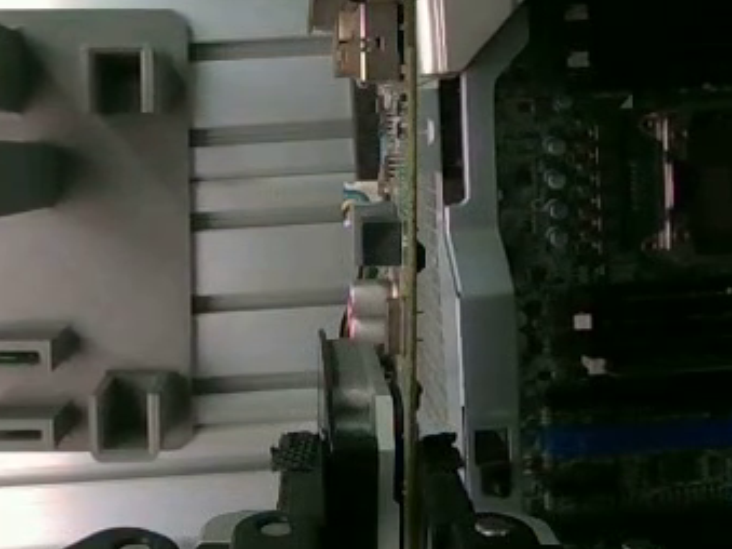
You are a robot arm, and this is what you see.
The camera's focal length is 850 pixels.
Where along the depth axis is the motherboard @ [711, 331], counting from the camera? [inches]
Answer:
around 15.7 inches
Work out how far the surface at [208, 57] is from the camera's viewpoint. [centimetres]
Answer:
around 38.8 centimetres
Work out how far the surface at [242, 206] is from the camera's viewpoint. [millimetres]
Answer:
around 400 millimetres
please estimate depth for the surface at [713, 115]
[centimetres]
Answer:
around 38.9 centimetres
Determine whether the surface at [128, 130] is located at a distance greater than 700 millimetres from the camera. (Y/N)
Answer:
N
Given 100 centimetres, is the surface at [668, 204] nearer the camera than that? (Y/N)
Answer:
Y
